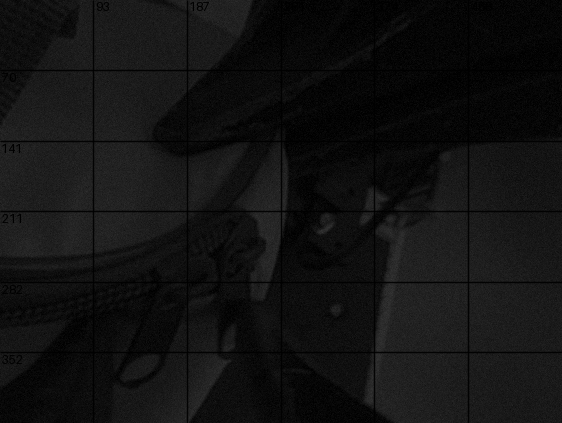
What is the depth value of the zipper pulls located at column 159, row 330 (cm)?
14.1 cm.
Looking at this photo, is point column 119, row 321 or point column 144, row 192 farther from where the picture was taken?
Point column 144, row 192.
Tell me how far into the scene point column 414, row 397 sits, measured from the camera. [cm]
57.6 cm.
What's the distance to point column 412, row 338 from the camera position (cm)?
58.9 cm.
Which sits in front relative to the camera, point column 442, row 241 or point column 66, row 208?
Point column 66, row 208.
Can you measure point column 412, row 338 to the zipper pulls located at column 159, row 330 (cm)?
46.6 cm.
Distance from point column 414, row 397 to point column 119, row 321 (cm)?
46.6 cm.
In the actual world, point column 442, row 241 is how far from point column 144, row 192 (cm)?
50.0 cm.
